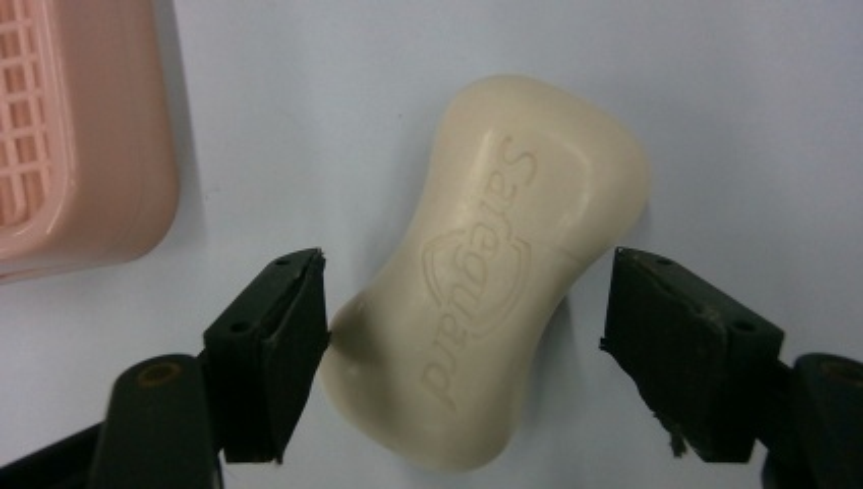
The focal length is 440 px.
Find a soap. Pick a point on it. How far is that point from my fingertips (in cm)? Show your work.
Where the fingertips would meet: at (469, 274), depth ≈ 11.4 cm
Soap: at (534, 198), depth ≈ 9.5 cm
Ahead = object depth - fingertip depth = 9.5 - 11.4 = -1.9 cm
Right of the fingertips ≈ 1.2 cm
Down from the fingertips ≈ -1.7 cm
Total distance = √(ahead² + right² + down²) = √((-1.9)² + 1.2² + (-1.7)²) = 2.8 cm
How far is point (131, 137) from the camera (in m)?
0.12
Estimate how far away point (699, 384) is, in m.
0.07
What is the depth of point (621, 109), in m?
0.12
